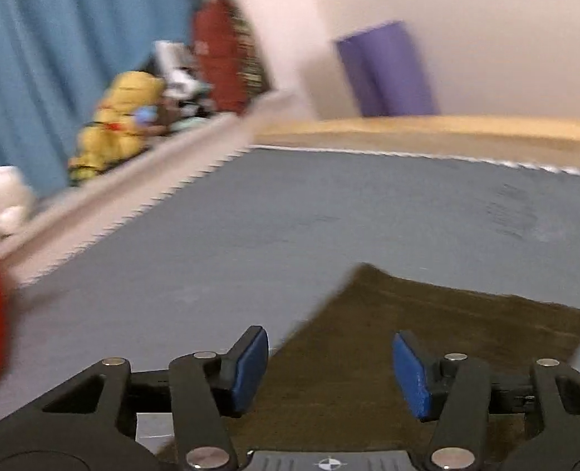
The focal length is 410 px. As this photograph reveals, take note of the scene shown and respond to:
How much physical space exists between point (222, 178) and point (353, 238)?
2.057 feet

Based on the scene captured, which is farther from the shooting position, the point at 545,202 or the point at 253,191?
the point at 253,191

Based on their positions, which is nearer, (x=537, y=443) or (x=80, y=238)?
(x=537, y=443)

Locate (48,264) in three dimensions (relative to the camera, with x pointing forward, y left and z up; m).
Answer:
(1.041, 0.698, -0.082)

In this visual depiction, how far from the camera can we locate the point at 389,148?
738mm

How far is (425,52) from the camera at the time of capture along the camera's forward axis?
991 millimetres

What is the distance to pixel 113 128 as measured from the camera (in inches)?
48.44

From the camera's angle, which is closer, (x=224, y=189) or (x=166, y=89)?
(x=224, y=189)

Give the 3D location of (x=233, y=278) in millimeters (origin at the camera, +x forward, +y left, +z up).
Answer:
(556, 77, -58)

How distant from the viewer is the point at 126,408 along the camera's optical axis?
76mm

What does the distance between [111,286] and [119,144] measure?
659 millimetres

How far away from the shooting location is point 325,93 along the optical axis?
4.247 feet

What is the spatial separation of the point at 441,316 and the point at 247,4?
1161 mm

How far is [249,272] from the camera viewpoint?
21.62 inches

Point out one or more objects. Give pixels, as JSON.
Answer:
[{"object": "leg", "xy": [419, 340]}]

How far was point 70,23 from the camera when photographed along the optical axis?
4.695 feet

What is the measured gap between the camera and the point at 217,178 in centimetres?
109.5

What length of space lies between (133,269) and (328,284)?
1.509ft
